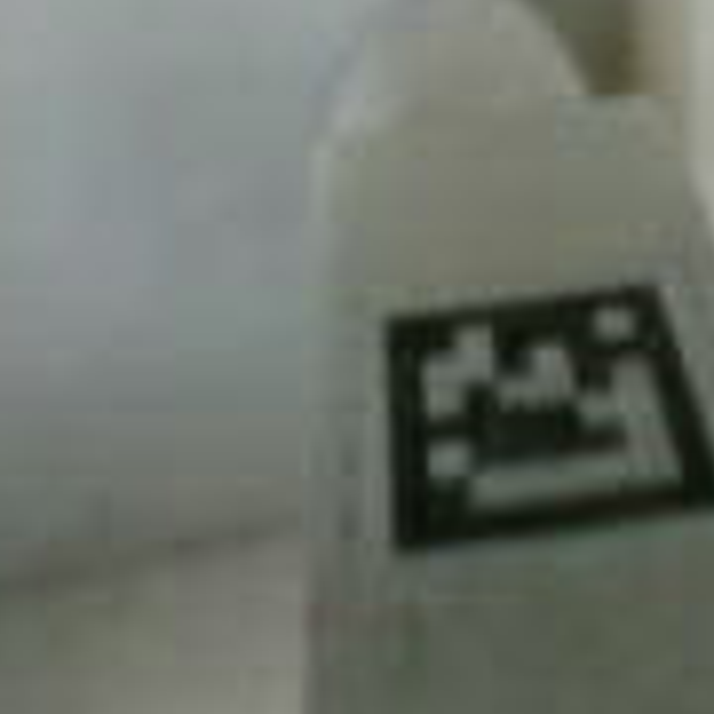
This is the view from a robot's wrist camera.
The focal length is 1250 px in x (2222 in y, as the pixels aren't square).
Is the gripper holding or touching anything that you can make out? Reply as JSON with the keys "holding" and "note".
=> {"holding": null, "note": "no grip or contact can be made out clearly"}
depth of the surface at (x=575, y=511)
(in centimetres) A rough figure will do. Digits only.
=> 7
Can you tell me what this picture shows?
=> It is a blurry close-up of a pale, upright object with a square patterned tag on it, in front of a plain light background.
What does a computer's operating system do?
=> It manages the computer's hardware and lets other programs run on it.
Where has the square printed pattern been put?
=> It is on the front of the pale upright object.
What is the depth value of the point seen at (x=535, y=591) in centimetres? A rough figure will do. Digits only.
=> 7
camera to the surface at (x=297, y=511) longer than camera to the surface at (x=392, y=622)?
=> Yep
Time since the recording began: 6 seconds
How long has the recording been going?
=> The recording has been going for 6 seconds.
